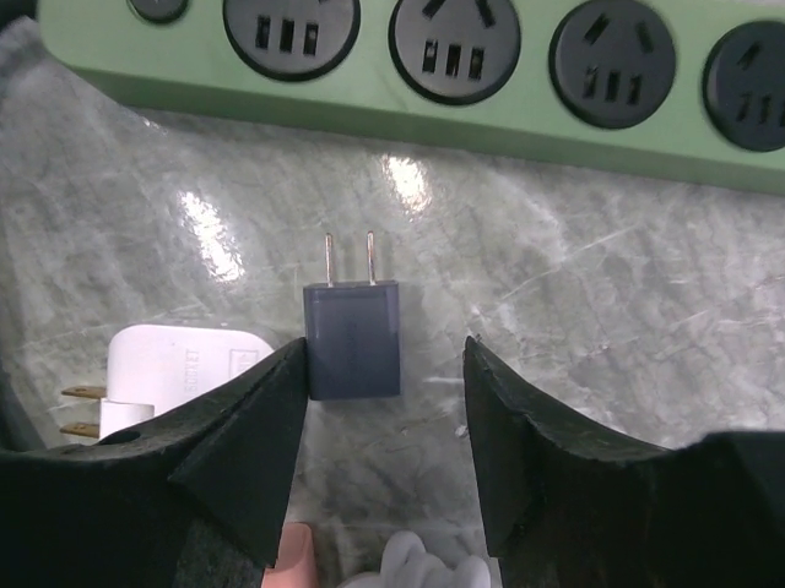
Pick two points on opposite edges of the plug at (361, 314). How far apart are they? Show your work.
Actual size ≈ 2.7 cm
Endpoints: (305, 318), (398, 313)
Apparent size = √((398 - 305)² + (318 - 313)²) = 93 px
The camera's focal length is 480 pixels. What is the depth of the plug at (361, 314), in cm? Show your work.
Depth = focal length · actual size / apparent size = 480 · 2.7 / 93 = 13.9 cm
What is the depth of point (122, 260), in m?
0.160
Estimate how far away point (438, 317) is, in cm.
16.6
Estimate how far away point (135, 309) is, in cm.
16.1
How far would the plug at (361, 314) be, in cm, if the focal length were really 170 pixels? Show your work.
Depth = focal length · actual size / apparent size = 170 · 2.7 / 93 = 4.9 cm
